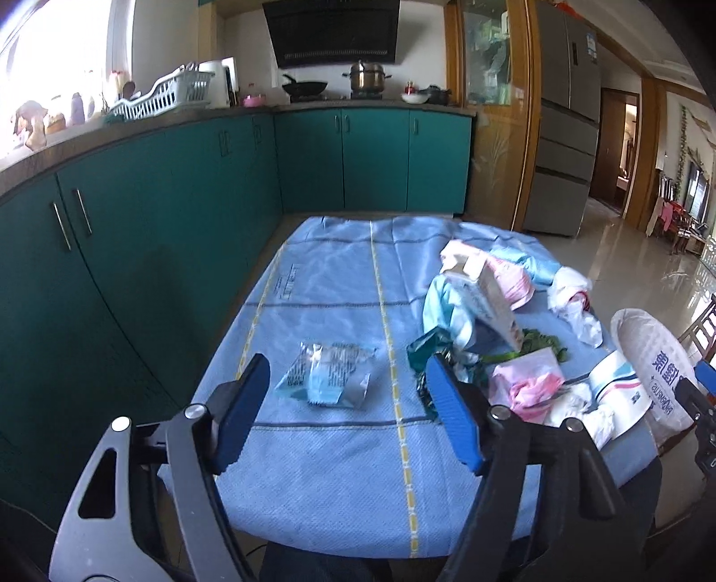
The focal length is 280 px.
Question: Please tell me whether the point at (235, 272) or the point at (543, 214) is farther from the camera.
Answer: The point at (543, 214)

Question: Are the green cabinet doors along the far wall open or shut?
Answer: The green cabinet doors along the far wall are shut.

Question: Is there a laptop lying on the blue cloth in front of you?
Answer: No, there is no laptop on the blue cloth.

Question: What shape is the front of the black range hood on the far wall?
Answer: Roughly rectangular

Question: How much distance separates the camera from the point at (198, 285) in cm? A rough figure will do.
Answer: 80cm

